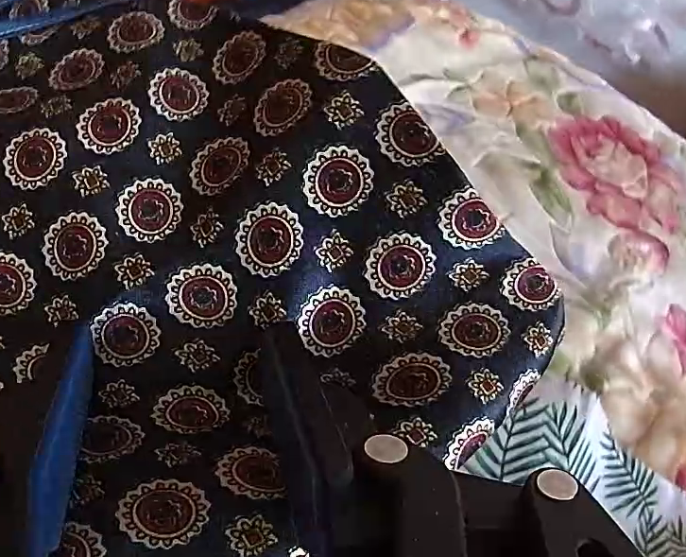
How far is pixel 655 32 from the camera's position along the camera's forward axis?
1.299 m

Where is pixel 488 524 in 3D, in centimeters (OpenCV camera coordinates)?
(2.1, 3.3, 7.5)

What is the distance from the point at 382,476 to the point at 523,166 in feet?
2.116

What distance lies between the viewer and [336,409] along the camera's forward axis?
92 mm

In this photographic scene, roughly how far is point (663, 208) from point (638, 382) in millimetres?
322

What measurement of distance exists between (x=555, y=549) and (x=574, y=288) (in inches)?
20.77

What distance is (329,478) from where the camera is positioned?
0.252 feet

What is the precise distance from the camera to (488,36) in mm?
887

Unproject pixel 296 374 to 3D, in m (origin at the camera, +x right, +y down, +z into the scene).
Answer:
(-0.007, 0.016, 0.100)

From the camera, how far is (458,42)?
0.834 m

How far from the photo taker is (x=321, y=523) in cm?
7.4

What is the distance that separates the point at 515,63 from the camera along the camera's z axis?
85.9 cm

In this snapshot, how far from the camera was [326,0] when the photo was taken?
30.72 inches

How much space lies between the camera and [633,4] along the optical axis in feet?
4.248

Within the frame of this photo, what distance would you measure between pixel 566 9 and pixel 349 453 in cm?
161.1

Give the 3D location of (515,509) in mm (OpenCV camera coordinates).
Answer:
(26, 32, 79)
